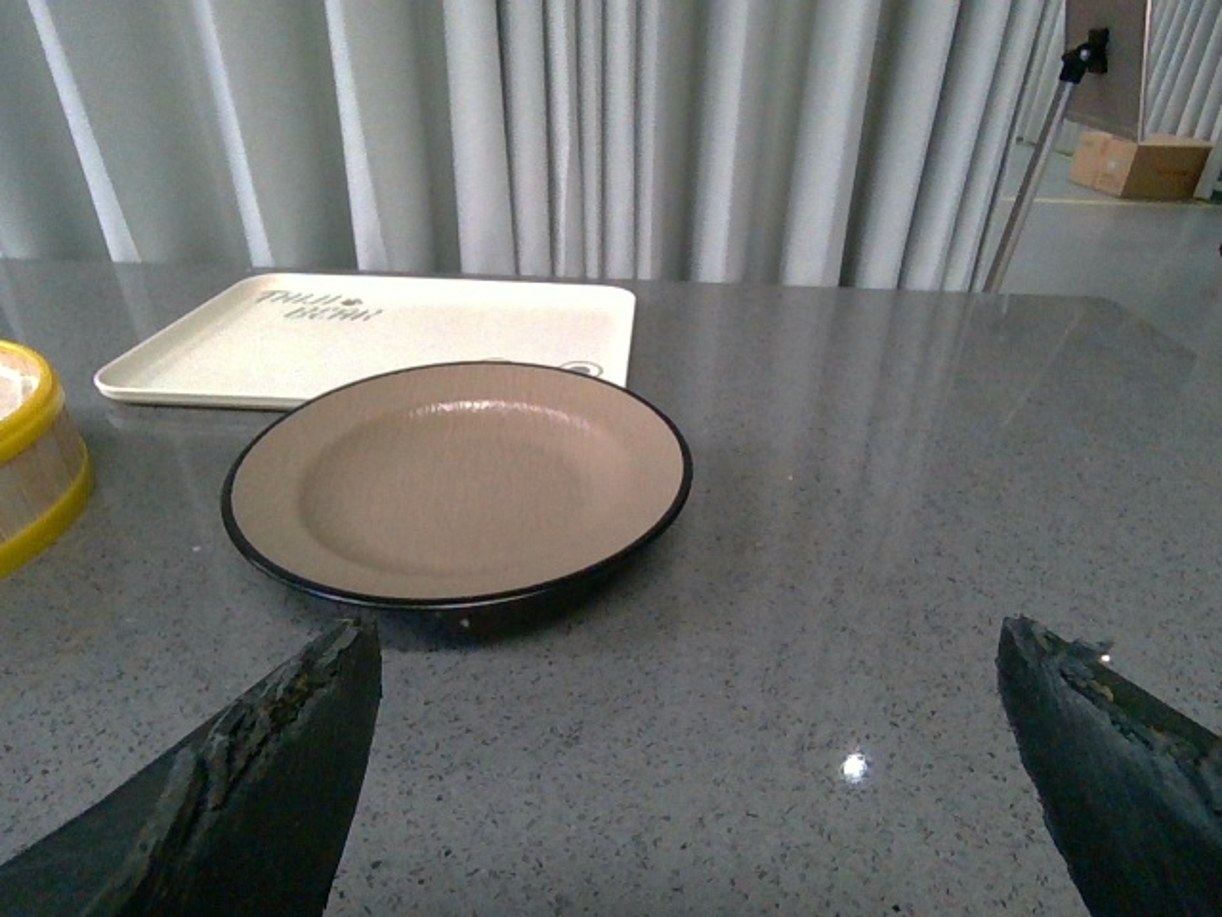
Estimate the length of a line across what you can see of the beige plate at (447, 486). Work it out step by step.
Physical span ≈ 21.0 cm
Edge pixels: (226, 486), (688, 486)
Span in the image = 688 - 226 = 462 px
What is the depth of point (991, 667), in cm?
32.1
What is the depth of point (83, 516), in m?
0.404
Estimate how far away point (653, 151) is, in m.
0.722
